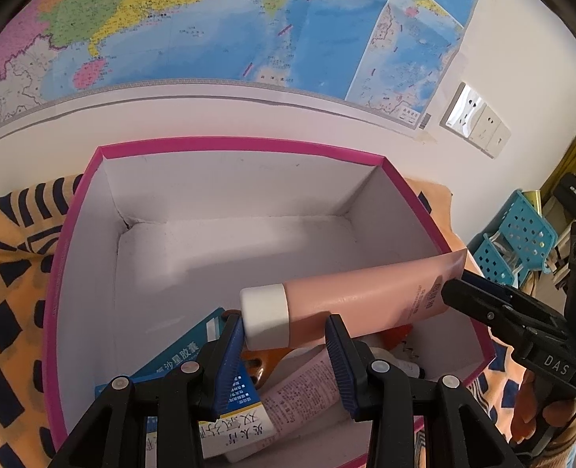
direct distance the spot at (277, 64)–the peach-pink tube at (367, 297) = 23.2 cm
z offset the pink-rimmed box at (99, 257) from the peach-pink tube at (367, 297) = 2.8 cm
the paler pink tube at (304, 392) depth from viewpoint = 15.5 cm
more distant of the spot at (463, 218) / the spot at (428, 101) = the spot at (463, 218)
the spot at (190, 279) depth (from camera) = 21.4 cm
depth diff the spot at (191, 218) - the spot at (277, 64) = 4.8 cm
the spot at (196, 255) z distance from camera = 23.2 cm
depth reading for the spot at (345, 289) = 12.2 cm
